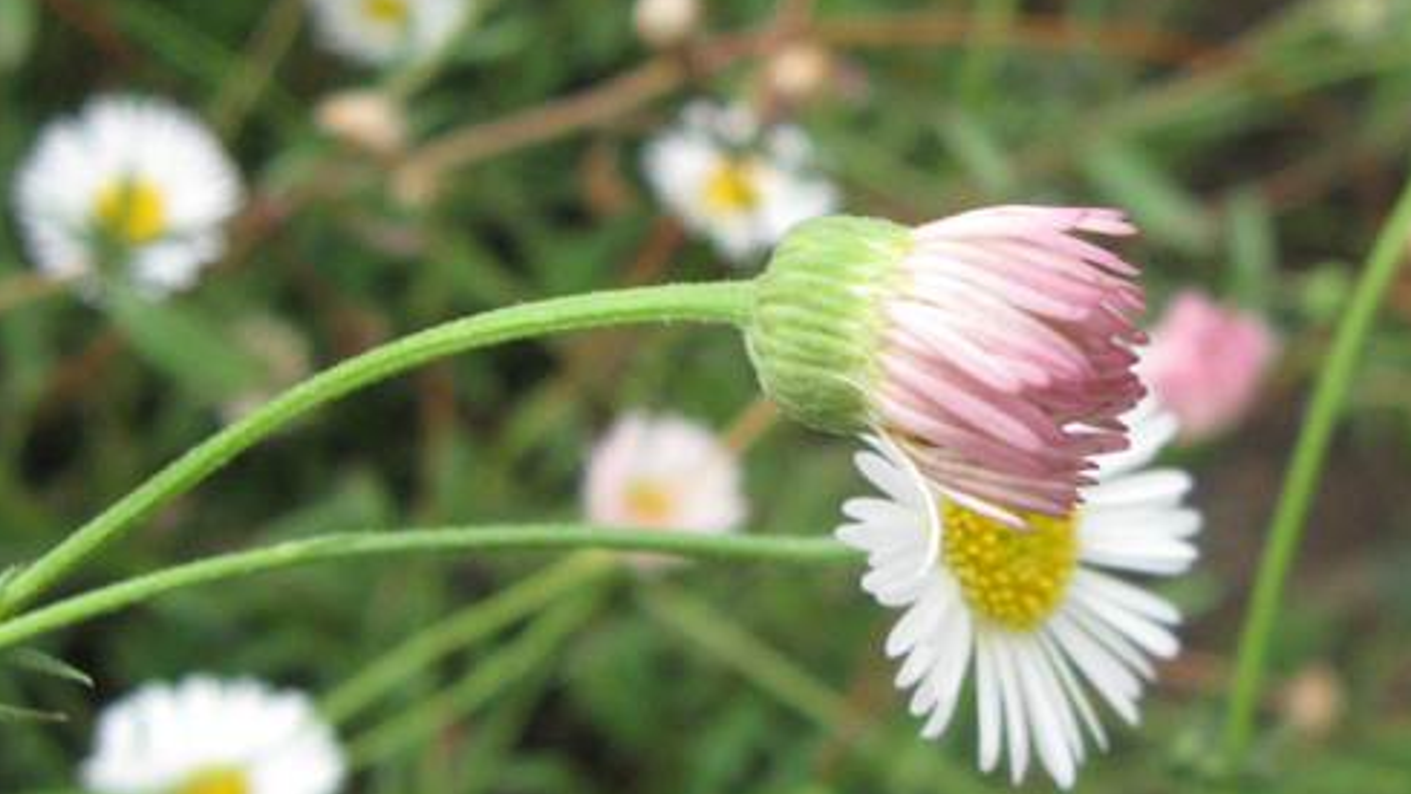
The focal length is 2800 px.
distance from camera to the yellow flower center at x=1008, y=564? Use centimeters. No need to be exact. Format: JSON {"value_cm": 14}
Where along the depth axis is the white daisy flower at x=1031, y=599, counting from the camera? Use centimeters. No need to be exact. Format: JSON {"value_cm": 14}
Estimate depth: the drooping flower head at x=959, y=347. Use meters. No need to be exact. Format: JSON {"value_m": 0.12}
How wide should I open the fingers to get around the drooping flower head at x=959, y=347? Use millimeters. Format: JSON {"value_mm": 12}
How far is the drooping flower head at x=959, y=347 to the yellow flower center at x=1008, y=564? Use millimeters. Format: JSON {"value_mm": 23}
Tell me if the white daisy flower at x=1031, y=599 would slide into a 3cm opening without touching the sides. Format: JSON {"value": true}
